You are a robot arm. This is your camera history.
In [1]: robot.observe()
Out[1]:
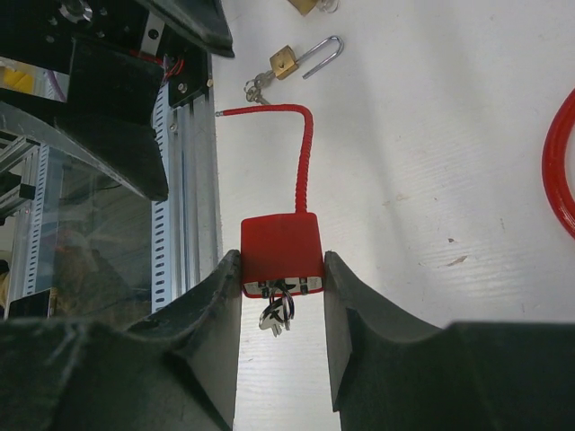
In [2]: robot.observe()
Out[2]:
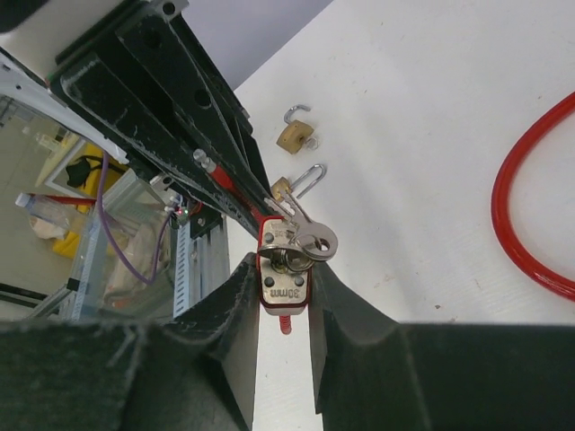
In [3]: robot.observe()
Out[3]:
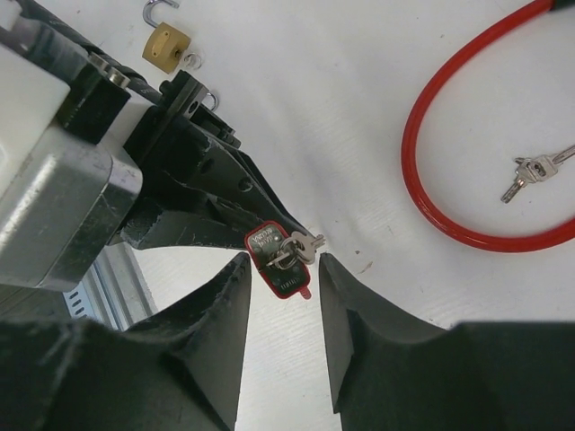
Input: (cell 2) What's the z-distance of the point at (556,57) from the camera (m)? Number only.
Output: 0.319
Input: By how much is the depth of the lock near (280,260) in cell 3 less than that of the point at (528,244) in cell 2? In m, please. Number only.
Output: 0.115
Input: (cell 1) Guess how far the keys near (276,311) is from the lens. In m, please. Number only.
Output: 0.137
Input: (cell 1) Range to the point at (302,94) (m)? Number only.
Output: 0.374
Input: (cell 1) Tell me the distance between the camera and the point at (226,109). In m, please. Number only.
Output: 0.434
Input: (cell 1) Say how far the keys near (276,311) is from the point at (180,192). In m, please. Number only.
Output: 0.351
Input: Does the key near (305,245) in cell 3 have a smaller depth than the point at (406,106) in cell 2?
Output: yep
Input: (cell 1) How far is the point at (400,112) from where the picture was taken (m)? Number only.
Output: 0.309
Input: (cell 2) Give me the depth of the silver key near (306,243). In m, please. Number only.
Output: 0.118
